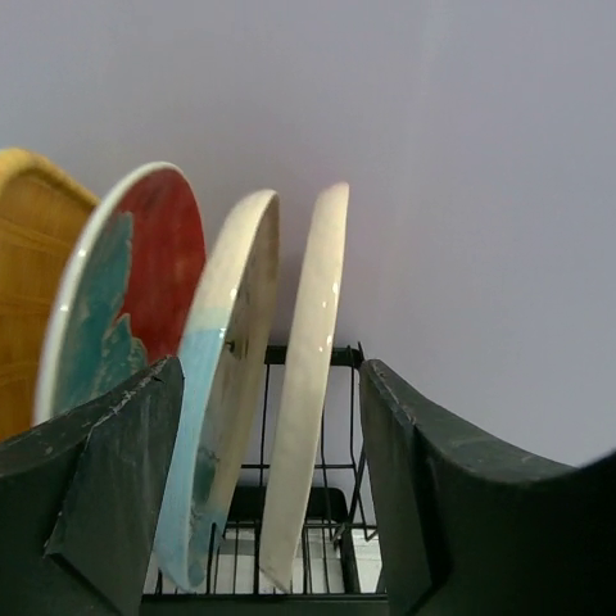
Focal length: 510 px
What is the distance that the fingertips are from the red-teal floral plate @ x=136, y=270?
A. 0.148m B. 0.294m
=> A. 0.148m
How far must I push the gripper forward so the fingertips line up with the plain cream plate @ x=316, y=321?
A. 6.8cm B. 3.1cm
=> B. 3.1cm
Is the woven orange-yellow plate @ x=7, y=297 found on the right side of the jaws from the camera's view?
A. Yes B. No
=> B. No
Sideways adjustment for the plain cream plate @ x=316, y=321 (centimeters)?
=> right 1.6cm
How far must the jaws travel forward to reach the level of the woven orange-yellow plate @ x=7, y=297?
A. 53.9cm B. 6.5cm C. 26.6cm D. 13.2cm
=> B. 6.5cm
